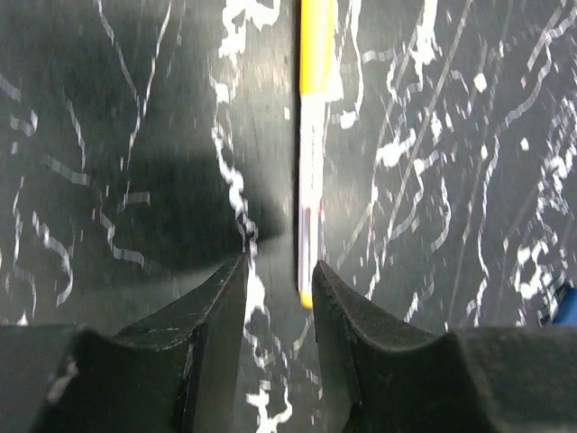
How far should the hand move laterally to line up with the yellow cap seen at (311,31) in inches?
Right: 0.5 in.

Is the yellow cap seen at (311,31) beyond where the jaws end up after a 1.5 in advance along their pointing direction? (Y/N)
Y.

